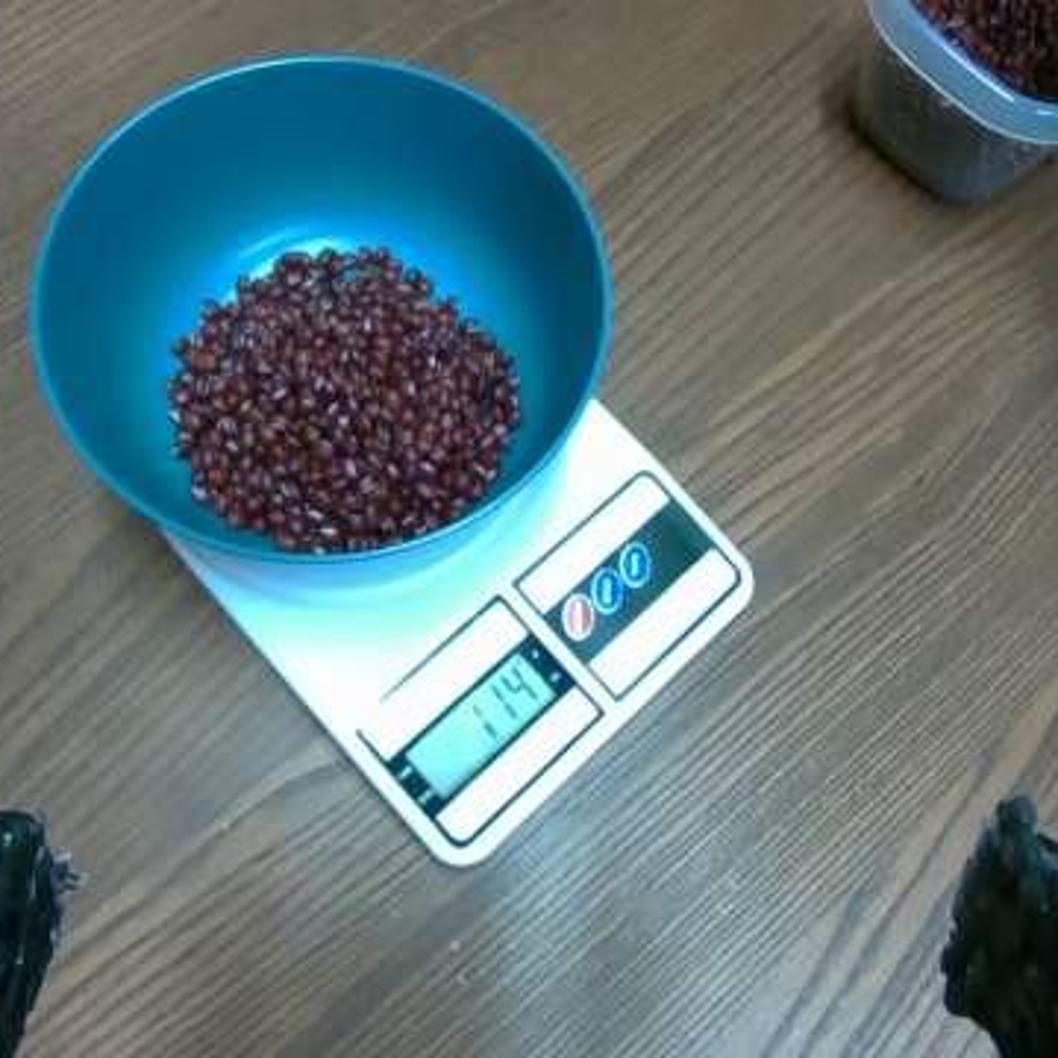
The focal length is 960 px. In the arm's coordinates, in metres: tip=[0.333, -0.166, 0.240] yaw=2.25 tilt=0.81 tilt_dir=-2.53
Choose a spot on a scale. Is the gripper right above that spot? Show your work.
Scale: pixel (471, 650)
Spot straight below the gripper: (468, 875)
Error right in the image ~ -0.001 m
Error up in the image ~ 0.073 m
Image right, in the arm's axes = (cos(yaw), sin(yaw)) = (cos(2.25), sin(2.25)) = (-0.628, 0.778)
Image up, in the arm's axes = (-sin(yaw), cos(yaw)) = (-0.778, -0.628)
Move = error right * image right + error up * image up = -0.001 * (-0.628, 0.778) + 0.073 * (-0.778, -0.628) = (-0.056, -0.047) m
New position = tip + move = (0.333, -0.166) + (-0.056, -0.047) = (0.277, -0.213) m
Length of the move = sqrt((-0.056)**2 + (-0.047)**2) = 0.073 m
Lined up (within 0.02 m)? 0.073 >= 0.02, so no
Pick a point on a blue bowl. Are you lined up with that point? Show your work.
Blue bowl: pixel (315, 151)
Spot straight below the gripper: (468, 875)
Error right in the image ~ -0.060 m
Error up in the image ~ 0.233 m
Image right, in the arm's axes = (cos(yaw), sin(yaw)) = (cos(2.25), sin(2.25)) = (-0.628, 0.778)
Image up, in the arm's axes = (-sin(yaw), cos(yaw)) = (-0.778, -0.628)
Move = error right * image right + error up * image up = -0.060 * (-0.628, 0.778) + 0.233 * (-0.778, -0.628) = (-0.144, -0.193) m
New position = tip + move = (0.333, -0.166) + (-0.144, -0.193) = (0.189, -0.359) m
Length of the move = sqrt((-0.144)**2 + (-0.193)**2) = 0.241 m
Lined up (within 0.02 m)? 0.241 >= 0.02, so no
